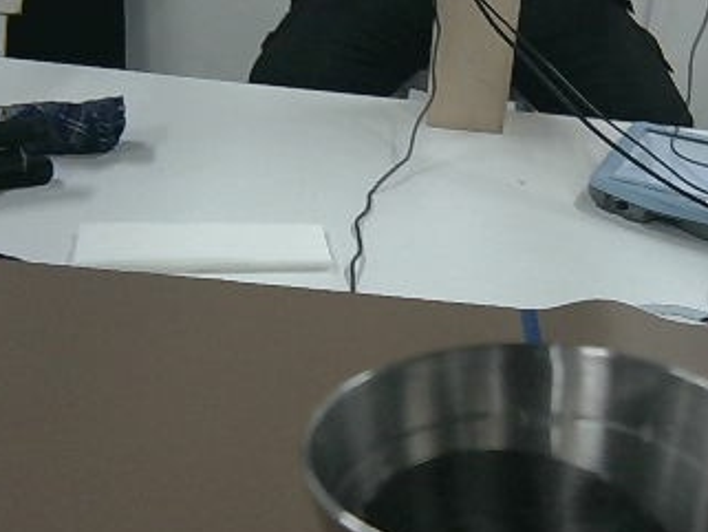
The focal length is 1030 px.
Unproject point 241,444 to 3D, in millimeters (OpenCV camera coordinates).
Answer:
(-53, 85, 499)

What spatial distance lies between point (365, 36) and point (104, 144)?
1.535ft

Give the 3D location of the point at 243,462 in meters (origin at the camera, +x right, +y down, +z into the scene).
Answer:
(-0.051, 0.091, 0.488)

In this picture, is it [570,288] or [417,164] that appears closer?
[570,288]

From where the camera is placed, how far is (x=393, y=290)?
2.810 ft

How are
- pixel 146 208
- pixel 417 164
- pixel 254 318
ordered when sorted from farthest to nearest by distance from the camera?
pixel 417 164, pixel 146 208, pixel 254 318

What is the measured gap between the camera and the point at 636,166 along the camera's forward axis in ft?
3.357

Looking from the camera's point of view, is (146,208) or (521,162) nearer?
(146,208)

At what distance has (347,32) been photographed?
1.384 meters

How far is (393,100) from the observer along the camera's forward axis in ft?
4.199

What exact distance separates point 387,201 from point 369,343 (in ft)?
1.441

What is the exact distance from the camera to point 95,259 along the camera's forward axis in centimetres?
85.4

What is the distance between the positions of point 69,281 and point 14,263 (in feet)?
0.133

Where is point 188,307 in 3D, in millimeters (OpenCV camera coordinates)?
(-95, 24, 606)

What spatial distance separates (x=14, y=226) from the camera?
0.904m

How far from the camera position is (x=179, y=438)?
19.67 inches

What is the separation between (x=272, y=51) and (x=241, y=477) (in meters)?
0.984

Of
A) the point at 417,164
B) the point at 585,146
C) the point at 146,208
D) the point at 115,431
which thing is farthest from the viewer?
the point at 585,146

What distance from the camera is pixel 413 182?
1.059m

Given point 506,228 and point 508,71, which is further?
point 508,71

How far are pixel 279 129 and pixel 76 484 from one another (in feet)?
2.430

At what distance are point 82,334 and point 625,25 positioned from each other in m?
1.089

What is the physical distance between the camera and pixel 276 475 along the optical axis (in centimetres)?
48.1
